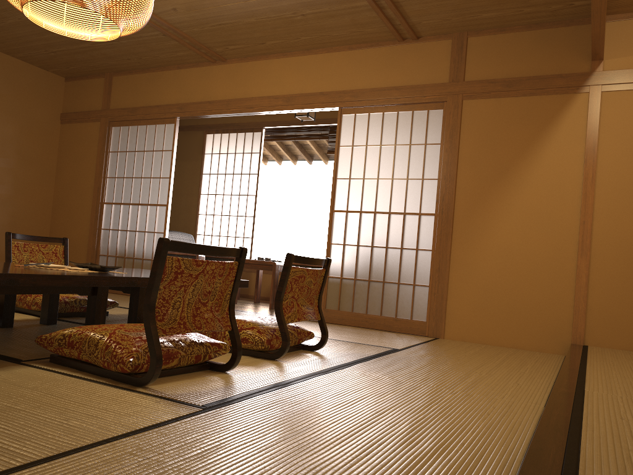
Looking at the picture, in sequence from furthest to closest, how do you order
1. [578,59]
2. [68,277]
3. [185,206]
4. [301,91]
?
[185,206] > [301,91] > [578,59] > [68,277]

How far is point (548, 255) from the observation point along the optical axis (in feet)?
13.4

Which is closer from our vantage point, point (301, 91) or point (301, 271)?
point (301, 271)

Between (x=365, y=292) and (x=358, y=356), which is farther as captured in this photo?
(x=365, y=292)

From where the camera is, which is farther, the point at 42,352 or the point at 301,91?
the point at 301,91

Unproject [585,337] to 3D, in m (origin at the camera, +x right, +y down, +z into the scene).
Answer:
(1.93, 0.64, 3.93)

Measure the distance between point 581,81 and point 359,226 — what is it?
2.04 m

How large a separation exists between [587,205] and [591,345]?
3.31 feet

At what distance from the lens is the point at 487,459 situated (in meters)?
1.51

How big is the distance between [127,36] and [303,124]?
2492 mm

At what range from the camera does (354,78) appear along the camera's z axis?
16.1ft

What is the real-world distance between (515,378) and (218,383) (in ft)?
5.20

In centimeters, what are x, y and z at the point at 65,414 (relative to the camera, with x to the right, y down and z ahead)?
(-73, 48, 159)

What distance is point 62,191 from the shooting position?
654 cm

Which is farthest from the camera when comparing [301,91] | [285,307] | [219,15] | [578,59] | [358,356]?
[301,91]

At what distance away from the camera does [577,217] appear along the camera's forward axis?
401 centimetres

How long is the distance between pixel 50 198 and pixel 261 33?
346 centimetres

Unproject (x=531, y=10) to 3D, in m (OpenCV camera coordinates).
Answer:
(1.58, -1.75, 4.03)

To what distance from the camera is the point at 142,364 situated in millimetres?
2039

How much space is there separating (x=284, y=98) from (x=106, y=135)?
235 cm

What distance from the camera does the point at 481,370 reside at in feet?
9.82

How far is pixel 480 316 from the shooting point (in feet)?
14.0

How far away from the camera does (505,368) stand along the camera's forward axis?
312cm
